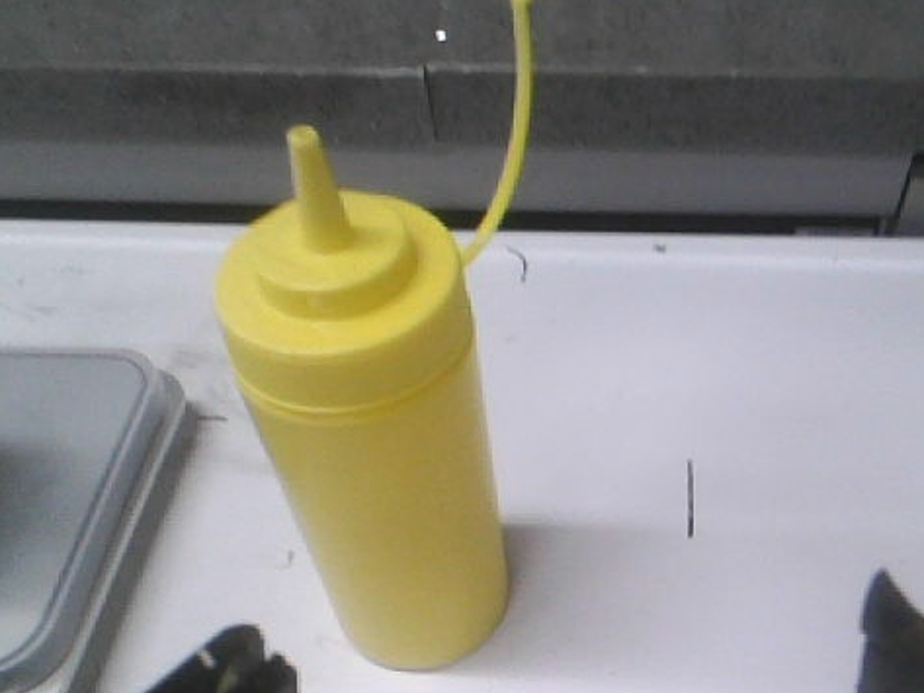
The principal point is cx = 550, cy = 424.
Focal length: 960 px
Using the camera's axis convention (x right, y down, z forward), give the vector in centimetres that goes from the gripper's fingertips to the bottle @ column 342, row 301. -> (-5.0, -6.0, 9.9)
